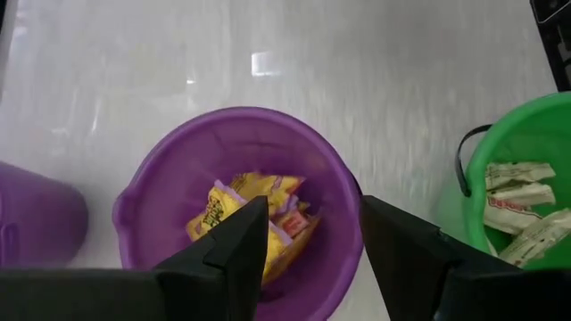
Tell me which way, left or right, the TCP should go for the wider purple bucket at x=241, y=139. left
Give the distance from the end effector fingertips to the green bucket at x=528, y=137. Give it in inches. 9.0 inches
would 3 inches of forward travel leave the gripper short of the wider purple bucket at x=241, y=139 yes
